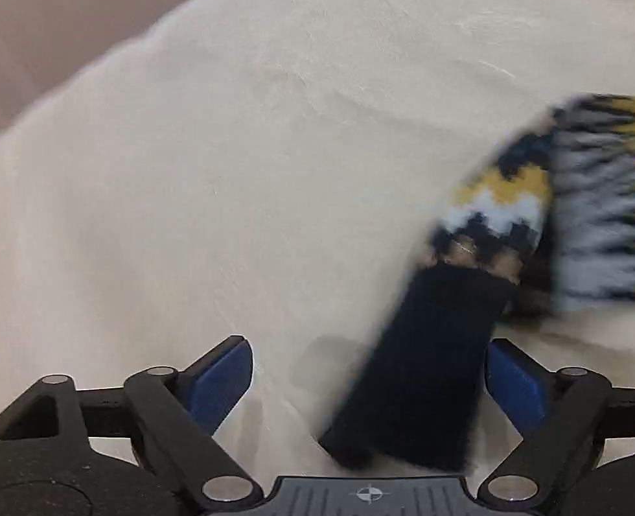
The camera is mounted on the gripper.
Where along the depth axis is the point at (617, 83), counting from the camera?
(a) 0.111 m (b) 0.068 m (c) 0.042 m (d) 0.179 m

(d)

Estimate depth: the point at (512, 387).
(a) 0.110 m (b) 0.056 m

(a)

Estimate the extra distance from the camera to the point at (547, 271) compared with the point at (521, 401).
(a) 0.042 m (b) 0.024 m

(a)

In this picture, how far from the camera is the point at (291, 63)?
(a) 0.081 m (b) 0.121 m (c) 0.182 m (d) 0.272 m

(d)

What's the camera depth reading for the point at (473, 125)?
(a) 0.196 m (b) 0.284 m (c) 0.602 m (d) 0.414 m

(a)

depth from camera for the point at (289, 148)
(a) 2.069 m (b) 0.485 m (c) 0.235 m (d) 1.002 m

(c)

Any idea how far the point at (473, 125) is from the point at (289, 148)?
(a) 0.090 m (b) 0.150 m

(a)

